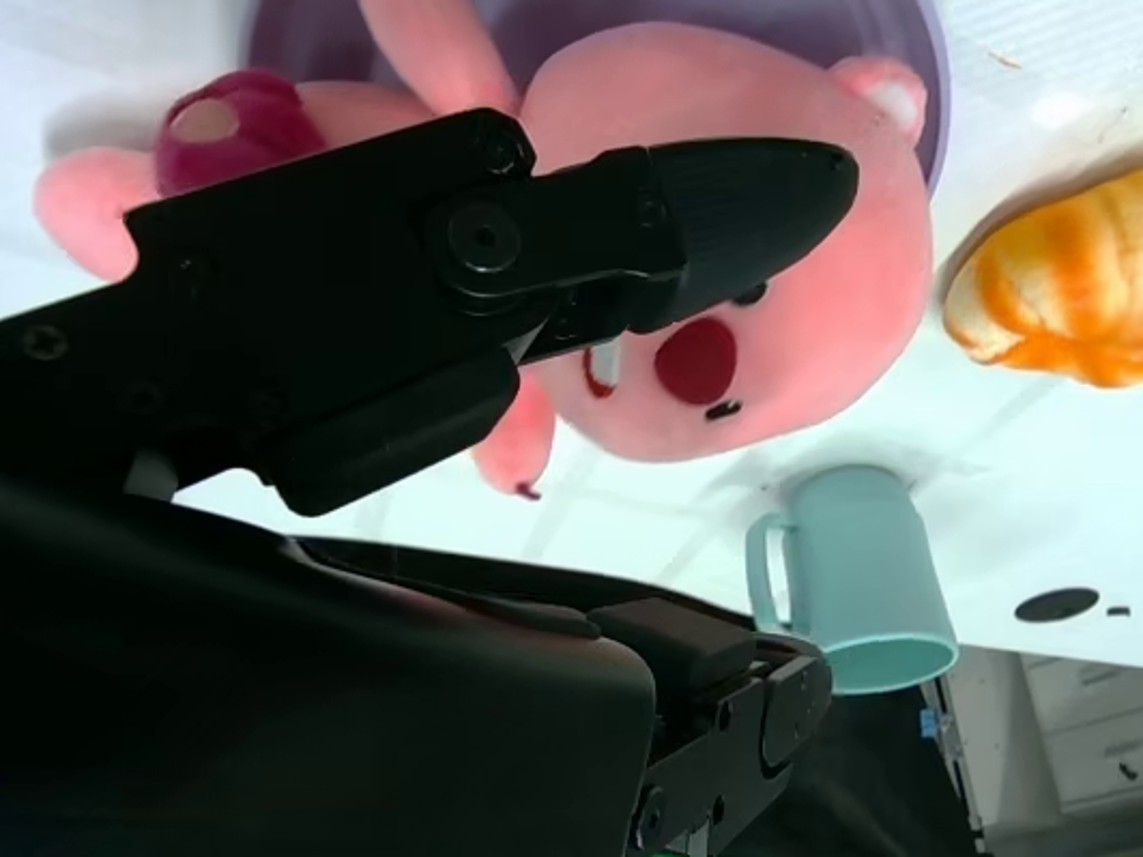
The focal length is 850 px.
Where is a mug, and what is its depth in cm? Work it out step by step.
Pixel: (854, 570)
Endpoints: (811, 475), (873, 691)
Span in the image = √((873 - 811)² + (691 - 475)²) = 225 px
Real span ≈ 11.4 cm
Depth = focal length × real span / span in the image = 850 × 11.4 / 225 = 43.1 cm
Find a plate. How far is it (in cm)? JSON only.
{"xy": [920, 54], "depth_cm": 22.4}
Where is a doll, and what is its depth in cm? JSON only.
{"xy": [834, 299], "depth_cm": 19.6}
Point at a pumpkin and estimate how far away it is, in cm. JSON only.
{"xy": [1113, 267], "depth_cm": 27.3}
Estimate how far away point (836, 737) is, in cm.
93.8
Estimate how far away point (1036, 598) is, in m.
0.58
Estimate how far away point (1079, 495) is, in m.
0.47
